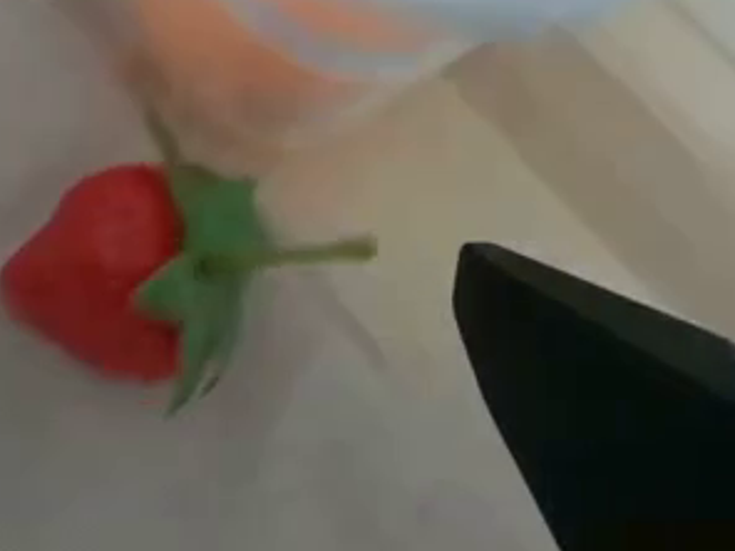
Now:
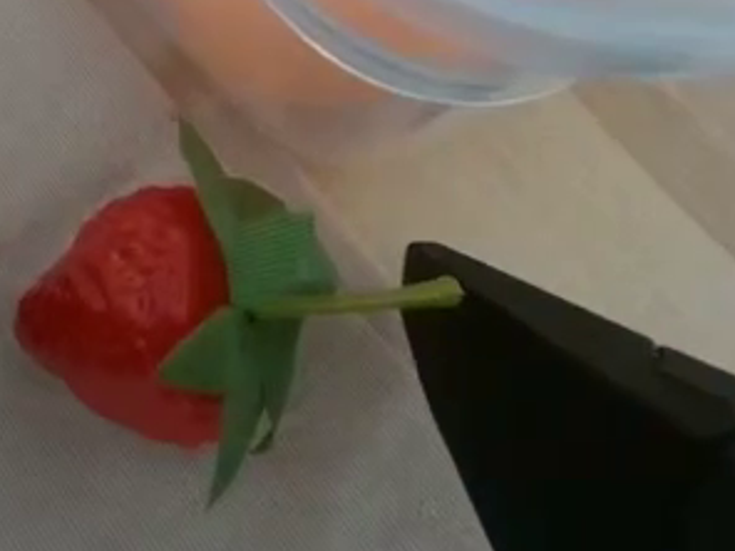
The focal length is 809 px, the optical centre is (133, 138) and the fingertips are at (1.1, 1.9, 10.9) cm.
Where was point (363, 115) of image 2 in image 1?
[305, 100]
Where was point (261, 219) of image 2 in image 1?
[215, 186]
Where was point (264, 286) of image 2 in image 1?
[214, 239]
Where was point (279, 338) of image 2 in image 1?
[233, 277]
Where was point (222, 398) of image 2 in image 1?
[180, 328]
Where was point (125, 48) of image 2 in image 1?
[97, 50]
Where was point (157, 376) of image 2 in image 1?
[124, 314]
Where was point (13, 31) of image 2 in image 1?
out of view
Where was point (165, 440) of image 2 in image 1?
[131, 371]
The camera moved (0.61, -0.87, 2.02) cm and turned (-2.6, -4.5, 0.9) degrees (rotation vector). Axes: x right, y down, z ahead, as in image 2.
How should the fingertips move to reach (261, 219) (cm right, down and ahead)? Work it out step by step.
In image 1: (215, 186)
Lens distortion: small
Corrected for the turn = (215, 186) rotated by (2.6, 4.5, -0.9) degrees = (280, 148)
Disparity in y = 148 - 219 = -71 px
Pixels from centre = 148 - 138 = 10 px
Depth = (focal length * move down - pixels from centre * move ahead) / disparity = (809 * (-0.87) - 10 * 2.02) / (-71) = (-703.83 - 20.2) / (-71) = -724.03 / (-71) = 10.2 cm
Right of the camera = (x - centre x) * depth / focal length = (261 - 133) * 10.2 / 809 = 1.6 cm
Down from the camera = (y - centre y) * depth / focal length = (219 - 138) * 10.2 / 809 = 1.0 cm
Offset = (right, down, depth) - fingertips = (1.6, 1.0, 10.2) - (1.1, 1.9, 10.9) = (0.5, -0.9, -0.7) cm
Is that point where the fingertips would close? maybe
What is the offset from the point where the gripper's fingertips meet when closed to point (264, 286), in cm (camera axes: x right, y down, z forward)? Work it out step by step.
In image 1: (214, 239)
Lens distortion: small
Corrected for the turn = (214, 239) rotated by (2.6, 4.5, -0.9) degrees = (280, 201)
Disparity in y = 201 - 286 = -85 px
Pixels from centre = 201 - 138 = 63 px
Depth = (focal length * move down - pixels from centre * move ahead) / disparity = (809 * (-0.87) - 63 * 2.02) / (-85) = (-703.83 - 127.26) / (-85) = -831.09 / (-85) = 9.8 cm
Right of the camera = (x - centre x) * depth / focal length = (264 - 133) * 9.8 / 809 = 1.6 cm
Down from the camera = (y - centre y) * depth / focal length = (286 - 138) * 9.8 / 809 = 1.8 cm
Offset = (right, down, depth) - fingertips = (1.6, 1.8, 9.8) - (1.1, 1.9, 10.9) = (0.5, -0.1, -1.1) cm
Is that point where the fingertips would close? yes
